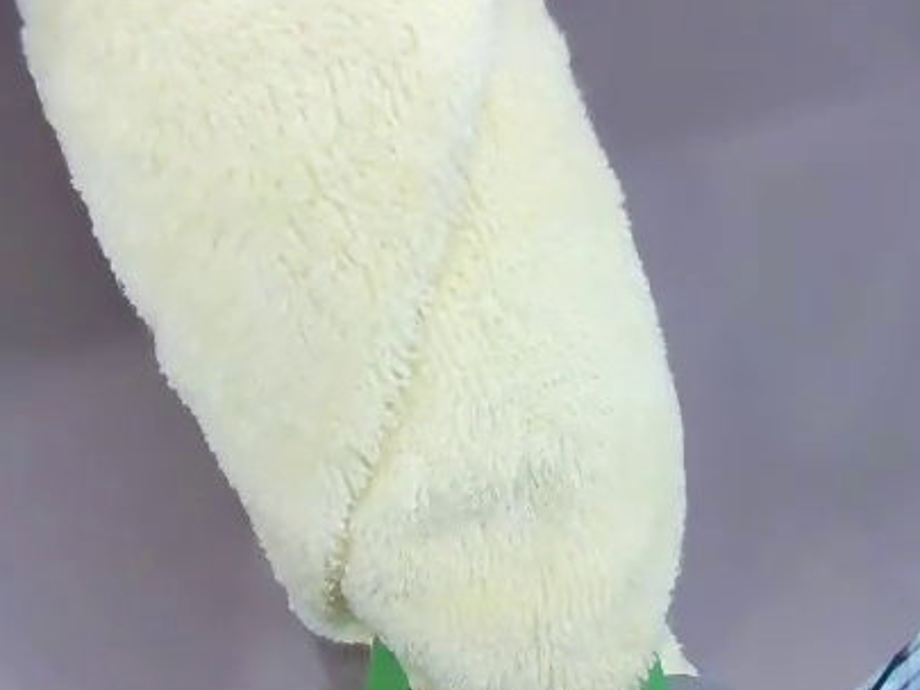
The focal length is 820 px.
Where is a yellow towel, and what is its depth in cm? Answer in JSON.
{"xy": [300, 62], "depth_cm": 8.3}
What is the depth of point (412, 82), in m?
0.086
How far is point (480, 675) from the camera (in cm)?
10.3
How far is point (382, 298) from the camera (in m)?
0.092
